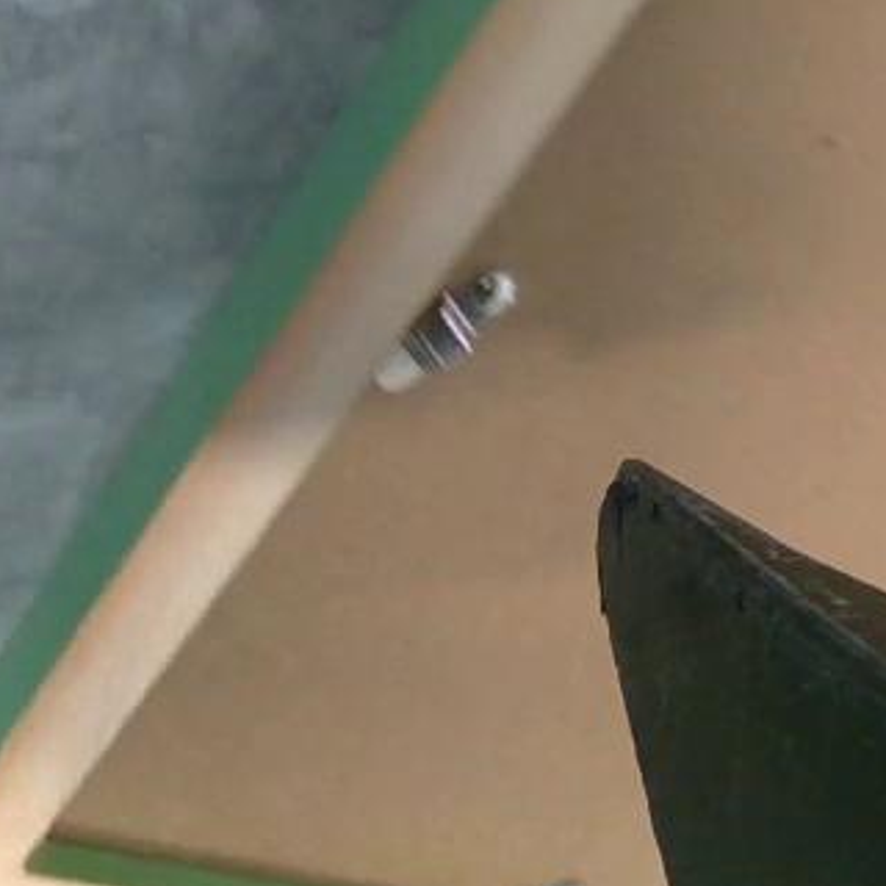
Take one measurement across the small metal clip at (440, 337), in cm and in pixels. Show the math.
Real span: about 2.5 cm
Edges: (387, 391), (506, 272)
Apparent span = sqrt((506 - 387)^2 + (391 - 272)^2) = 168 px
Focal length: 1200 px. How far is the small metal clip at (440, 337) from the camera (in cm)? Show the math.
Distance = focal length * real span / apparent span = 1200 * 2.5 / 168 = 17.9 cm
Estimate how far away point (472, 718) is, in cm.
22.3
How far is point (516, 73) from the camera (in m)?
0.152
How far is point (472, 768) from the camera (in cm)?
22.9
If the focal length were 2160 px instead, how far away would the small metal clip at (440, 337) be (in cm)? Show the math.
Distance = focal length * real span / apparent span = 2160 * 2.5 / 168 = 32.1 cm
